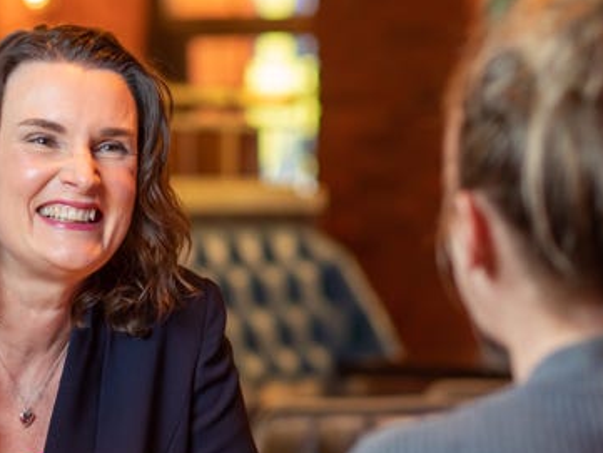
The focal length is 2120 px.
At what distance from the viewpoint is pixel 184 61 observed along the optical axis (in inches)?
620

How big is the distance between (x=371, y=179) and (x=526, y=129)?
29.2ft

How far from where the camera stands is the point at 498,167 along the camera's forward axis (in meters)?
1.27

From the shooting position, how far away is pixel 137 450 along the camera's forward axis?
2369 millimetres

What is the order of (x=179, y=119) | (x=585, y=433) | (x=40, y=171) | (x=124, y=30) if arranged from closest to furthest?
1. (x=585, y=433)
2. (x=40, y=171)
3. (x=179, y=119)
4. (x=124, y=30)

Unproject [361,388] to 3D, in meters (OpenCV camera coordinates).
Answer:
(0.20, 0.55, 7.22)

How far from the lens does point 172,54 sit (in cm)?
1560

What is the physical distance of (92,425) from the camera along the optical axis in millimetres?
2375

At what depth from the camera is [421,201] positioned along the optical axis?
32.9ft

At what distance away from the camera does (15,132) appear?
240cm

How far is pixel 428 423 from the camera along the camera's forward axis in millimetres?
1266

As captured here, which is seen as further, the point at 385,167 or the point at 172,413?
the point at 385,167

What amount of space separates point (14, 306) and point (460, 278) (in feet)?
3.81

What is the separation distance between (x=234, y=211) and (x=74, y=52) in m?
6.11

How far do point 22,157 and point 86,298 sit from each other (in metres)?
0.19

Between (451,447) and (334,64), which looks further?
(334,64)

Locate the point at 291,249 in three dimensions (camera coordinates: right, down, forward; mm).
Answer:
(-40, 94, 8538)

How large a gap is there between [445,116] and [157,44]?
14387mm

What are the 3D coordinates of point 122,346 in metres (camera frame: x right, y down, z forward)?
(-0.21, 0.14, 2.44)

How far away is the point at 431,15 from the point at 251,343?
266 centimetres

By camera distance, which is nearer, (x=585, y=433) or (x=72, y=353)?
(x=585, y=433)

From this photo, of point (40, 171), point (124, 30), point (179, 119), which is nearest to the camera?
point (40, 171)

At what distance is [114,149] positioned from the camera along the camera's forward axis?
243cm
